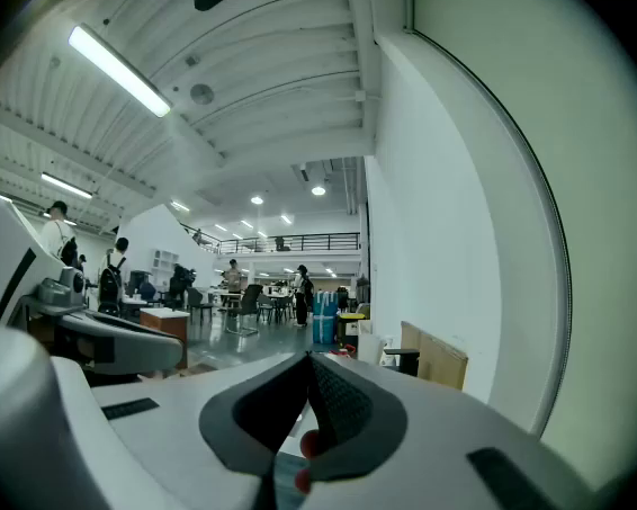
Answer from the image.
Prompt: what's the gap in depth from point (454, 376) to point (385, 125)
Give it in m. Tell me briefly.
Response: Roughly 0.88 m farther from the camera.

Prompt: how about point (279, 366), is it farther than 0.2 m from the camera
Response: No

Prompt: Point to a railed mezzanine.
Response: (289, 242)

